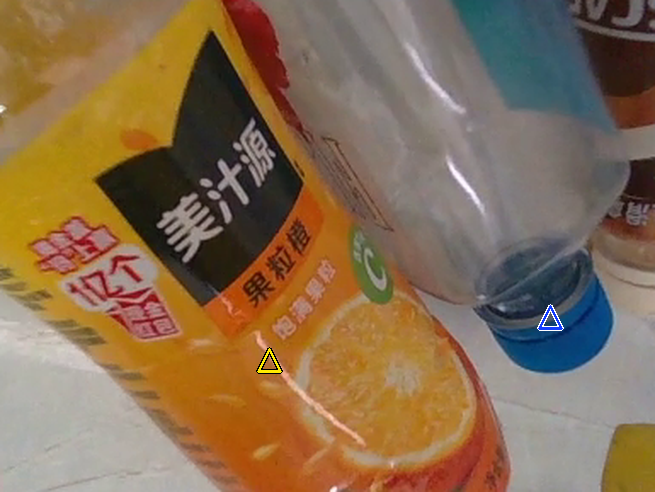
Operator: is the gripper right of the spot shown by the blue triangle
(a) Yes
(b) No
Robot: (b)
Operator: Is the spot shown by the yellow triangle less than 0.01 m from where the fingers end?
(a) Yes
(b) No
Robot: (b)
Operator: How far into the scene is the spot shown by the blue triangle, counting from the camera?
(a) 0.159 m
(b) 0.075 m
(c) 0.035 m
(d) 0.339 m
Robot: (a)
